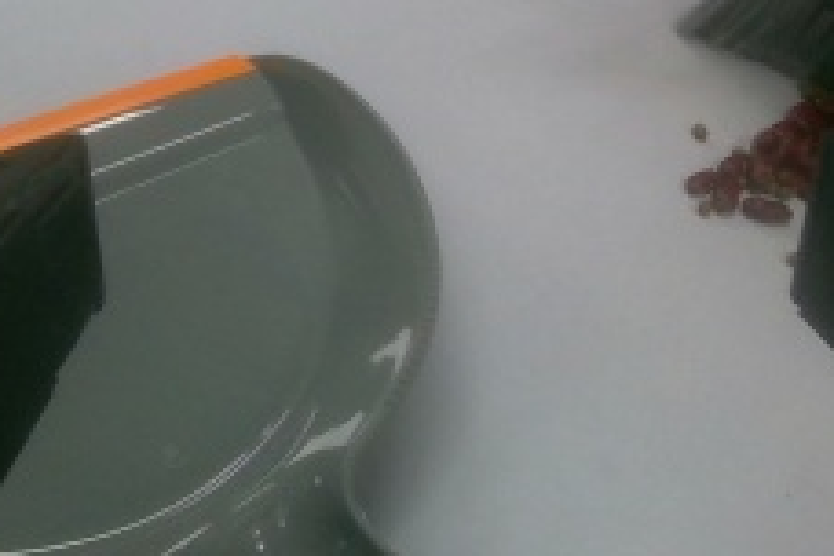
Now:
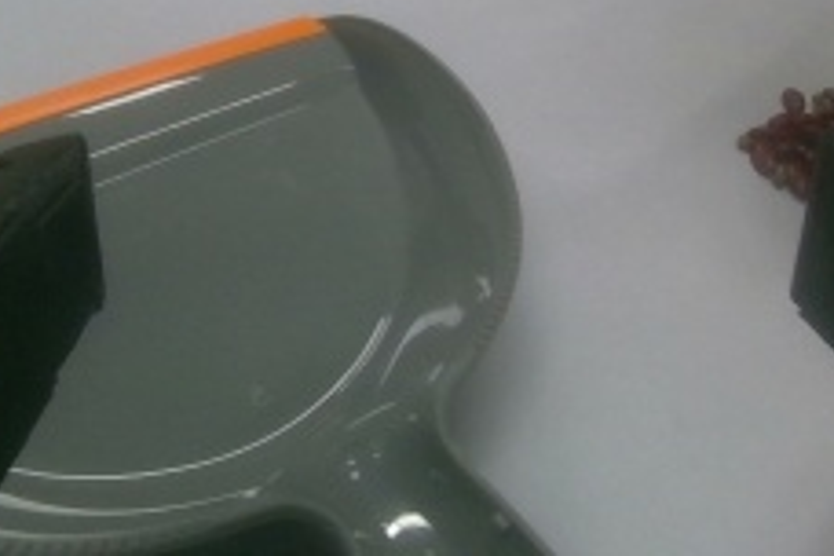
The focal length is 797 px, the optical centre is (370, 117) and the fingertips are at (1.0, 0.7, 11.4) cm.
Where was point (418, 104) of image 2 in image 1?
[347, 143]
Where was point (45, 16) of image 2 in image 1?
out of view
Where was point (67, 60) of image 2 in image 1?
out of view
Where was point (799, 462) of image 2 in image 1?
[725, 505]
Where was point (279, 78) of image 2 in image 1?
[215, 117]
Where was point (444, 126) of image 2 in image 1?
[373, 165]
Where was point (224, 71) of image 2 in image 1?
[166, 107]
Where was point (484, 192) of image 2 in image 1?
[408, 236]
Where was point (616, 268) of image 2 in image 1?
[546, 309]
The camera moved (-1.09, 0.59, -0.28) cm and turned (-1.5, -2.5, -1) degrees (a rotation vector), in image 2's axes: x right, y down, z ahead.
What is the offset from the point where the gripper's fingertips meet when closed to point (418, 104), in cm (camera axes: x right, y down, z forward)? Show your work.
Match in image 1: (347, 143)
Lens distortion: small
Corrected for the turn = (347, 143) rotated by (1.5, 2.5, 1) degrees = (382, 122)
Shift in x = 382 - 418 = -36 px
Pixels from centre = 382 - 370 = 12 px
Depth = (focal length * move right - pixels from centre * move ahead) / shift = (797 * (-1.09) - 12 * (-0.28)) / (-36) = (-868.73 - (-3.36)) / (-36) = -865.37 / (-36) = 24.0 cm
Right of the camera = (x - centre x) * depth / focal length = (418 - 370) * 24.0 / 797 = 1.4 cm
Down from the camera = (y - centre y) * depth / focal length = (104 - 117) * 24.0 / 797 = -0.4 cm
Offset = (right, down, depth) - fingertips = (1.4, -0.4, 24.0) - (1.0, 0.7, 11.4) = (0.4, -1.1, 12.6) cm
Would the fingertips close on that exact spot? no
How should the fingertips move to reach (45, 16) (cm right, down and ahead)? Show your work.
Match in image 1: out of view, so can't triangulate
Depth by eye: about 26.7 cm
Right of the camera = (x - centre x) * depth / focal length = (45 - 370) * 26.7 / 797 = -10.9 cm
Down from the camera = (y - centre y) * depth / focal length = (16 - 117) * 26.7 / 797 = -3.4 cm
Offset = (right, down, depth) - fingertips = (-10.9, -3.4, 26.7) - (1.0, 0.7, 11.4) = (-11.9, -4.1, 15.3) cm
Would the fingertips close on that exact spot? no
